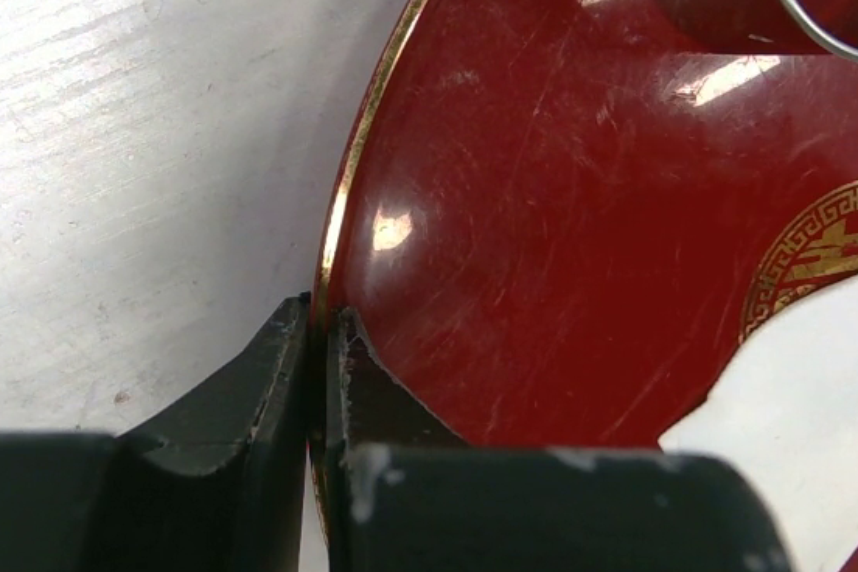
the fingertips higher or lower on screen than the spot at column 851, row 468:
Higher.
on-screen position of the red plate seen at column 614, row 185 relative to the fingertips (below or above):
Above.
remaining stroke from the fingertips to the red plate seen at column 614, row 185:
0.032 m.
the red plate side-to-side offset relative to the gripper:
Right: 0.070 m.
